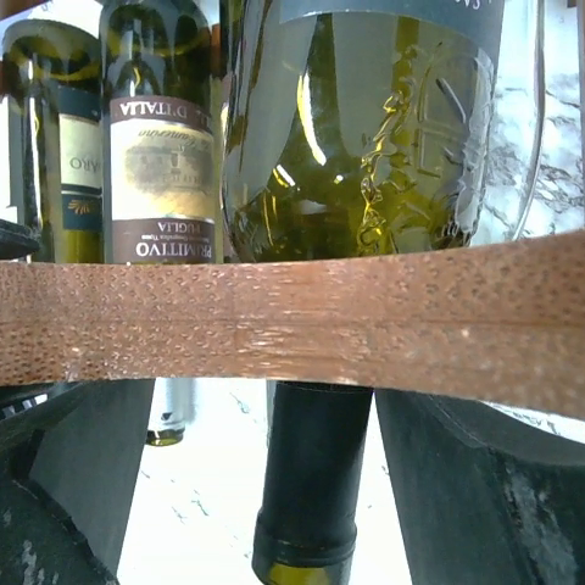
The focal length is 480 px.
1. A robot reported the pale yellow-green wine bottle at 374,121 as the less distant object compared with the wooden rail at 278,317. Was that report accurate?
No.
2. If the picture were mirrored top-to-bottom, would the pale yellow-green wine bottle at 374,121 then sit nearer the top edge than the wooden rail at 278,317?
No.
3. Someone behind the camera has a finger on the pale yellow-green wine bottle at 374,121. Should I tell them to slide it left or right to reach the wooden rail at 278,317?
Left.
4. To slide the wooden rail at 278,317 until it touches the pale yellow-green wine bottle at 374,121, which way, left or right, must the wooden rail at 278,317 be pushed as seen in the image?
Right.
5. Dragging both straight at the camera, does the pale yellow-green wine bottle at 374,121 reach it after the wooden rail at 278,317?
Yes.
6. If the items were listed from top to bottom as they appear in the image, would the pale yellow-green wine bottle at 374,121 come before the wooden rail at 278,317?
Yes.
